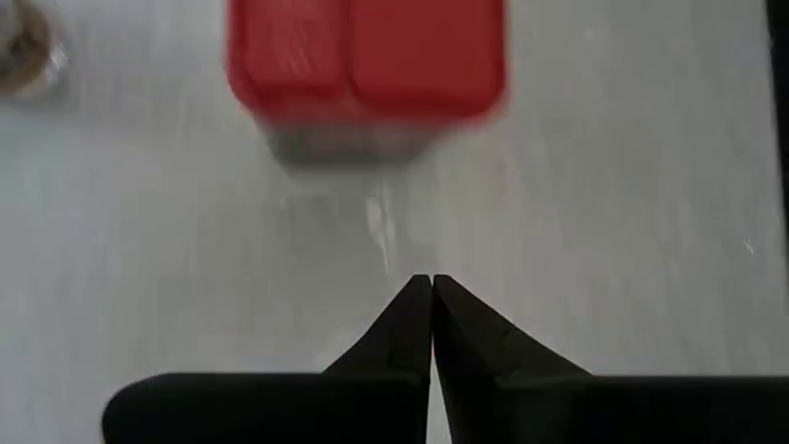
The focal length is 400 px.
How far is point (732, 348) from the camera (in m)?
0.216
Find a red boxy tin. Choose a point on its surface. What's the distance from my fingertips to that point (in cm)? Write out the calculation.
Where the fingertips would meet: at (434, 295), depth ≈ 11.0 cm
Red boxy tin: at (360, 73), depth ≈ 8.7 cm
Forward = object depth - fingertip depth = 8.7 - 11.0 = -2.3 cm
Right of the fingertips ≈ -1.8 cm
Down from the fingertips ≈ -5.2 cm
Total distance = √(forward² + right² + down²) = √((-2.3)² + (-1.8)² + (-5.2)²) = 6.0 cm
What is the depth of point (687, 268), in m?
0.208
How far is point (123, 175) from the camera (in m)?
0.154
